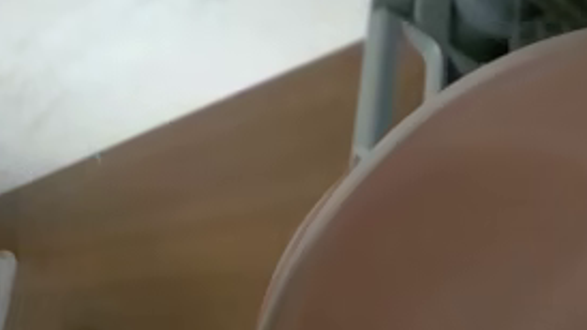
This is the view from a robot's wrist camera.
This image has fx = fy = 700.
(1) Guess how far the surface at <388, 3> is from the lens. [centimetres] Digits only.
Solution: 30.7
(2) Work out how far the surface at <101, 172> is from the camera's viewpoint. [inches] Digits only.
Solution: 28.7
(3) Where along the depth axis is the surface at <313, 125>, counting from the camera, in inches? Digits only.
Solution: 18.9
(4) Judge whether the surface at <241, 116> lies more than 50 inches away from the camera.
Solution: No
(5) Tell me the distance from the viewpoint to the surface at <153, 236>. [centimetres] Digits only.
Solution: 60.1
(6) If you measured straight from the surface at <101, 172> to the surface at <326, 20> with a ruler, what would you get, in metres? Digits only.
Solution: 0.374
